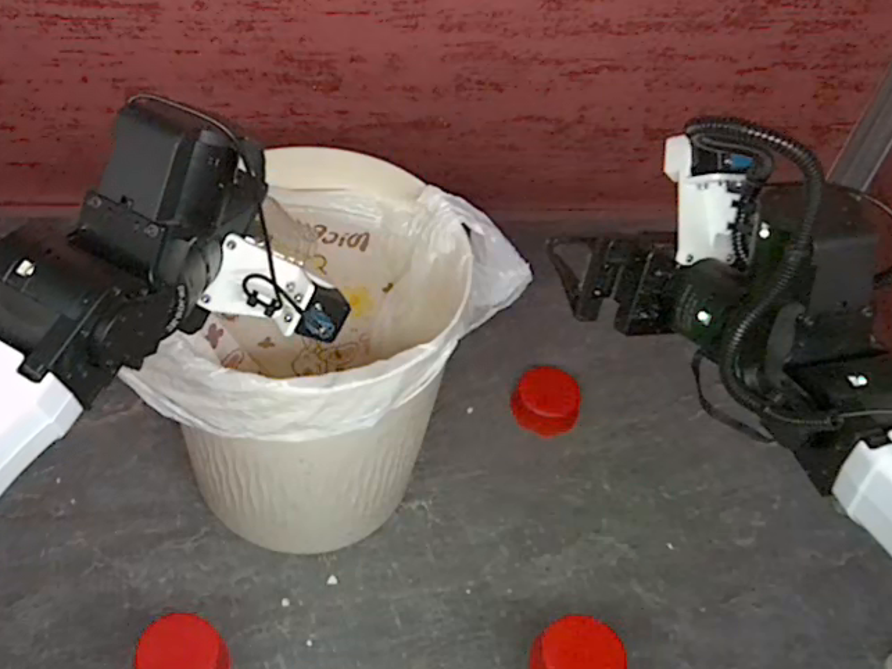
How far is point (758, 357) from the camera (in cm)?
59.9
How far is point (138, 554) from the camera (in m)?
0.95
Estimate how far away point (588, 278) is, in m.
0.69
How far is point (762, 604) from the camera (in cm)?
93.2
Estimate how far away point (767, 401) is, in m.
0.58
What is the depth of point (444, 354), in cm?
75.7
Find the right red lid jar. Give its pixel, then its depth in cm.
(581, 662), 77.0 cm
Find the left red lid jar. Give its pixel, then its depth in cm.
(183, 664), 76.0 cm
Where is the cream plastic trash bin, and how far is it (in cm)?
(330, 493), 84.9 cm
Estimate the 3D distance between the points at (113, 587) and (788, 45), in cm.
89.9
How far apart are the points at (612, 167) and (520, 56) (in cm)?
21.2
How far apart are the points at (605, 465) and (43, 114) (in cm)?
73.2
